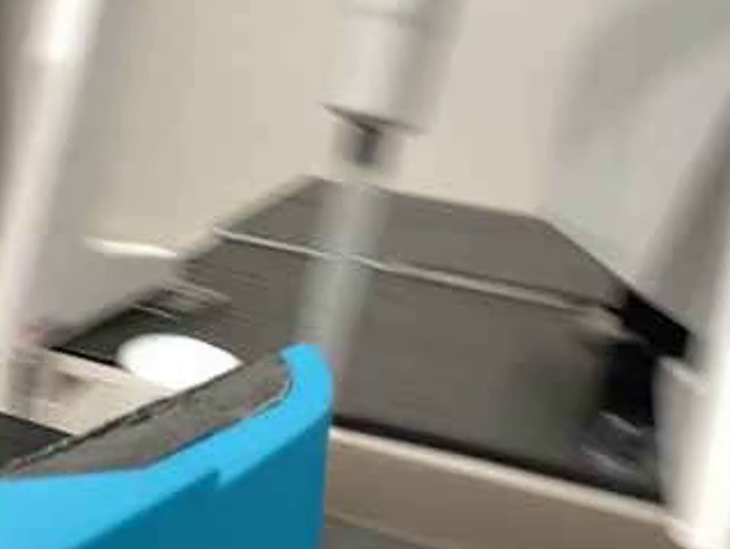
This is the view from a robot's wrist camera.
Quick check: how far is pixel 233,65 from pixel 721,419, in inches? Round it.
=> 31 inches
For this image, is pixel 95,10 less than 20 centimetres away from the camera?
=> nope
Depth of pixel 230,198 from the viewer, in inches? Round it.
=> 43 inches
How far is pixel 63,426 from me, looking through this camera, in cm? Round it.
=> 42 centimetres
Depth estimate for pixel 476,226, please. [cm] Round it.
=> 87 centimetres
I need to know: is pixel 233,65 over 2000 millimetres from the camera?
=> nope
